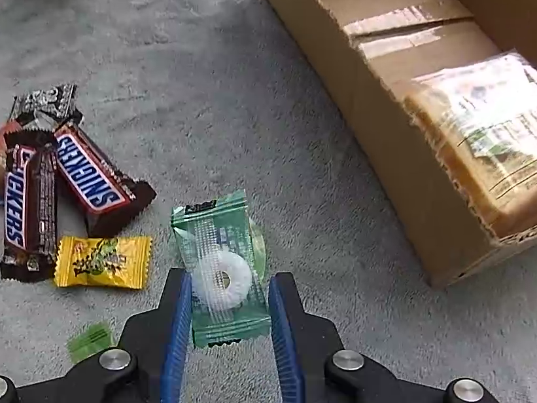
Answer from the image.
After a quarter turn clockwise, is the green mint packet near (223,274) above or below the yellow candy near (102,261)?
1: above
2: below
2
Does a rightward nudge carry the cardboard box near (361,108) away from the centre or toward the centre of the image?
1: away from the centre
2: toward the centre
1
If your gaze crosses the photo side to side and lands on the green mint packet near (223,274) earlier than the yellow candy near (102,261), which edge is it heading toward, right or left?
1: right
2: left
2
